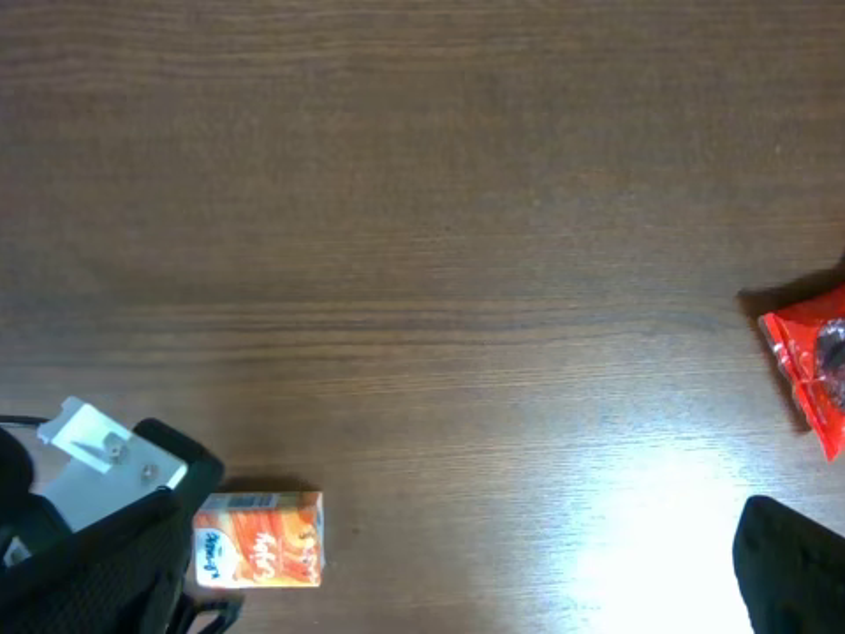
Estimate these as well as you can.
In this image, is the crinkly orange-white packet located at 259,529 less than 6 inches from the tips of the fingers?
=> No.
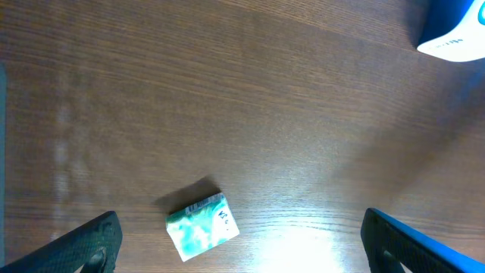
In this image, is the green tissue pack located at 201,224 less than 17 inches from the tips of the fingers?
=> Yes.
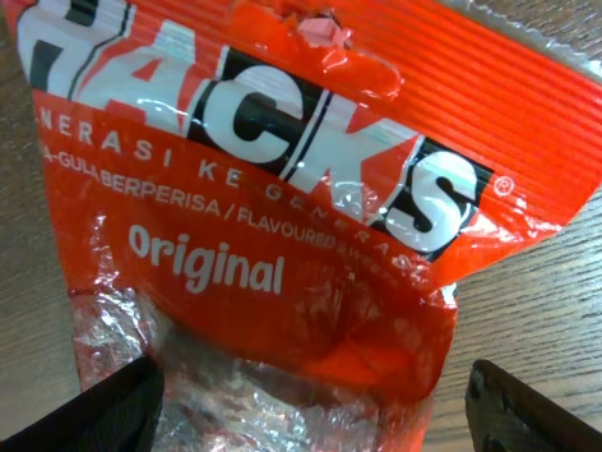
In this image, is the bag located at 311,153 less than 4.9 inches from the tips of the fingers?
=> Yes.
